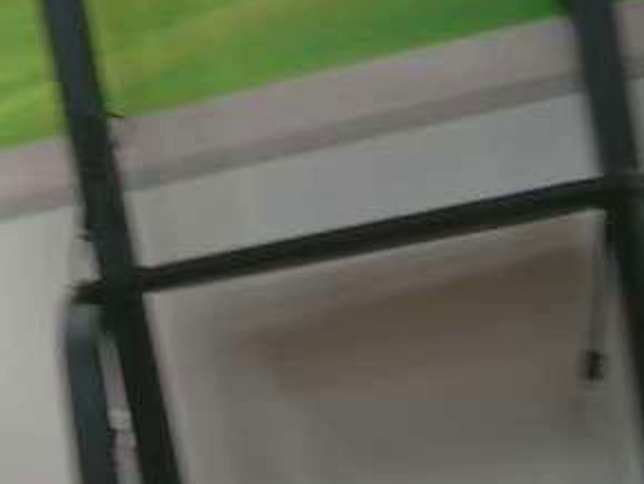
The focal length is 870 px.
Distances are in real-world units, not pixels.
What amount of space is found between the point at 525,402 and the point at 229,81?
1.649ft

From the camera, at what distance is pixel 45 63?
1.067 metres

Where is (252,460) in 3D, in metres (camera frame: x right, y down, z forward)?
(-0.084, 0.265, 1.028)

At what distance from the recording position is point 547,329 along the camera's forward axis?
3.184 ft

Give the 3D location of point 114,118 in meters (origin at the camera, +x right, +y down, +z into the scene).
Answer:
(-0.246, -0.144, 1.051)

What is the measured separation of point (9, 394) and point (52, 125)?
1.113ft

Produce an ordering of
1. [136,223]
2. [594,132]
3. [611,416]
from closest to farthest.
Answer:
[594,132], [611,416], [136,223]

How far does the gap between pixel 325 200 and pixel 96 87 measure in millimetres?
278

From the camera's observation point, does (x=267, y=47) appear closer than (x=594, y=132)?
No

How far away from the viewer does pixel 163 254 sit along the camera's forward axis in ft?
3.426

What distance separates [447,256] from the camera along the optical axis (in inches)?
38.88

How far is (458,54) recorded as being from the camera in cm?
98.4

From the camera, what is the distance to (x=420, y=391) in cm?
99.5

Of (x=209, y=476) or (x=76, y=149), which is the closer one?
(x=76, y=149)

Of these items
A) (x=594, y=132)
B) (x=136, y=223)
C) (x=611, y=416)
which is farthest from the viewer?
(x=136, y=223)

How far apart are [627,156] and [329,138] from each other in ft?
1.086

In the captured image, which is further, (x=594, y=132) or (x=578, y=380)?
(x=578, y=380)

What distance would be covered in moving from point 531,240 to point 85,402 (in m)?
0.511

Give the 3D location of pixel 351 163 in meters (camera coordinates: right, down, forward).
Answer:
(0.034, -0.087, 1.005)

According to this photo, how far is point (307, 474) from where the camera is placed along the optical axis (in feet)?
3.338

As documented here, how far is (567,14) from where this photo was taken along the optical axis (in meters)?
0.878

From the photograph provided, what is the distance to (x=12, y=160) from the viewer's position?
1077 mm

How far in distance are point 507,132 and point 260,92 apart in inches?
11.16
